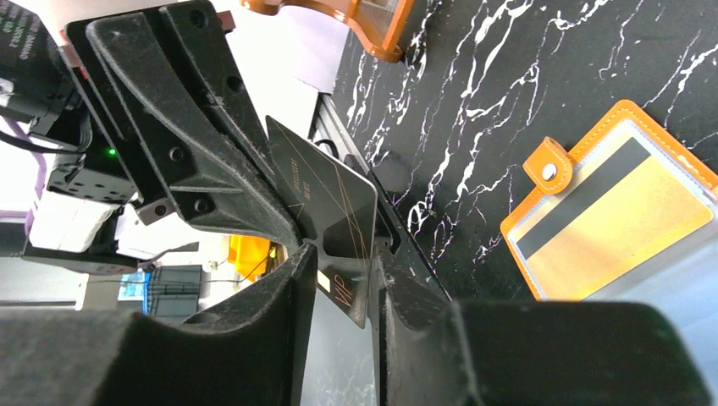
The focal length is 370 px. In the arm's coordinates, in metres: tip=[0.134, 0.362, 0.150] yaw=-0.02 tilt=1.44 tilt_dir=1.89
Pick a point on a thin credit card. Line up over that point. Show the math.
Thin credit card: pixel (328, 194)
Going straight down, the gripper lands at: (561, 267)
Offset right in the image: about 0.028 m, ignoring height (the point only appears left of the landing spot because of the viewpoint)
Offset up in the image: about 0.012 m
Image right, in the arm's axes = (cos(yaw), sin(yaw)) = (cos(-0.02), sin(-0.02)) = (1.000, -0.020)
Image up, in the arm's axes = (-sin(yaw), cos(yaw)) = (0.020, 1.000)
Move = offset right * image right + offset up * image up = 0.028 * (1.000, -0.020) + 0.012 * (0.020, 1.000) = (0.028, 0.011) m
New position = tip + move = (0.134, 0.362) + (0.028, 0.011) = (0.162, 0.373) m
Length of the move = sqrt(0.028^2 + 0.011^2) = 0.030 m
Lined up before moving (within 0.02 m)? 0.030 >= 0.02, so no
